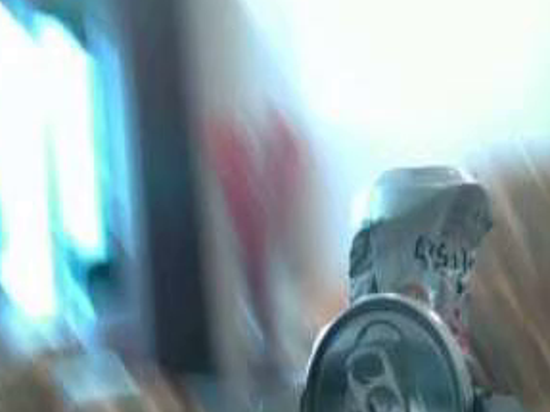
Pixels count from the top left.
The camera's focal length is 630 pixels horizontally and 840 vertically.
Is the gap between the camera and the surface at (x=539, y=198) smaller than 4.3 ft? nope
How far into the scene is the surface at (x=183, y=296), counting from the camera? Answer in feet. 8.2 ft
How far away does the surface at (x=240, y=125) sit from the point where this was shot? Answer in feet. 8.0 ft
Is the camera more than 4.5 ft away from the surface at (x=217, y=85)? yep
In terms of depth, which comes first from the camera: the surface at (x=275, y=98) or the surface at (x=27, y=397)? the surface at (x=27, y=397)
